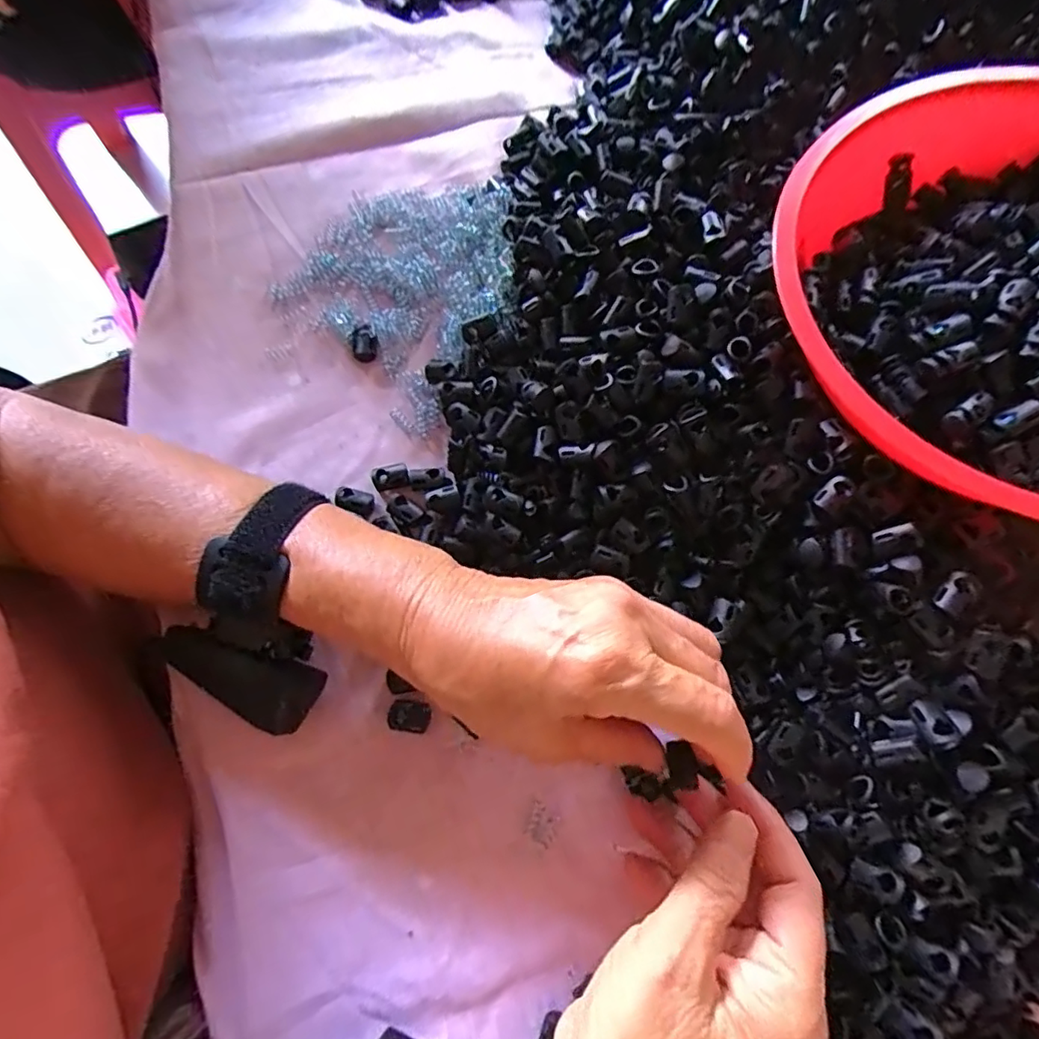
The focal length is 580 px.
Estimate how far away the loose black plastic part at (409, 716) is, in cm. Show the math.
Edges: (387, 716), (432, 716)
Physical size ≈ 2.2 cm
Size in the image = 432 - 387 = 45 px
Distance from the camera = focal length · physical size / size in the image = 580 · 2.2 / 45 = 28.4 cm
